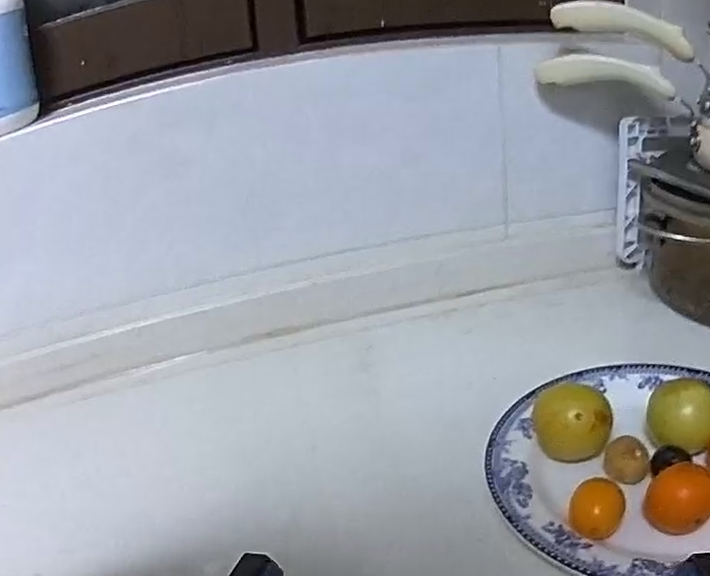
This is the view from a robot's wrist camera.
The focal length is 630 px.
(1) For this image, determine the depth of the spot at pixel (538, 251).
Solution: approximately 0.610 metres
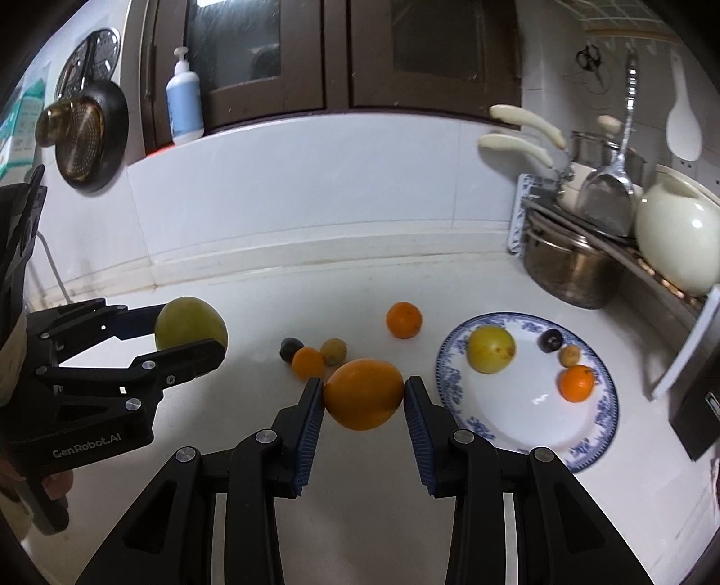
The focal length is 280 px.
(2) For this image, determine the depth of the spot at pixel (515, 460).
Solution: approximately 0.067 metres
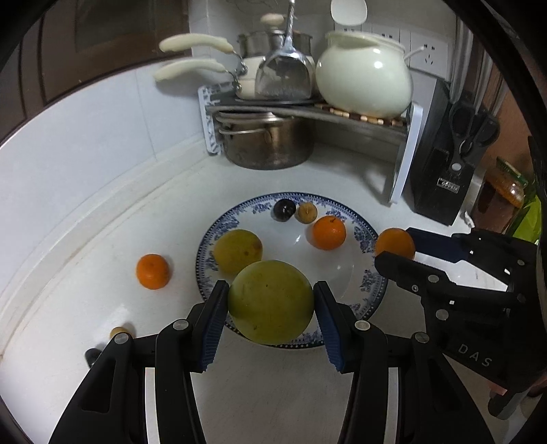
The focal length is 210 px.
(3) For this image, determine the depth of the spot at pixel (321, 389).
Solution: approximately 0.135 metres
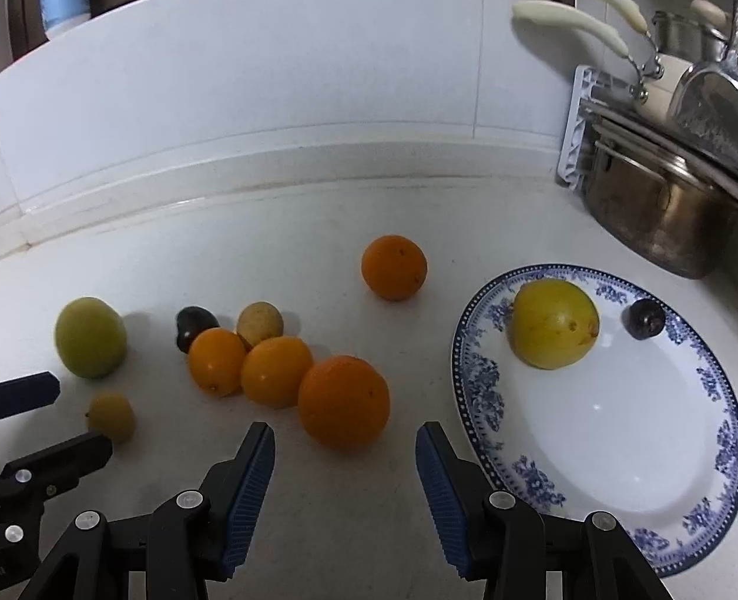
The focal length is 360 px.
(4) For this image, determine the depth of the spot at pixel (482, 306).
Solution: approximately 0.205 metres
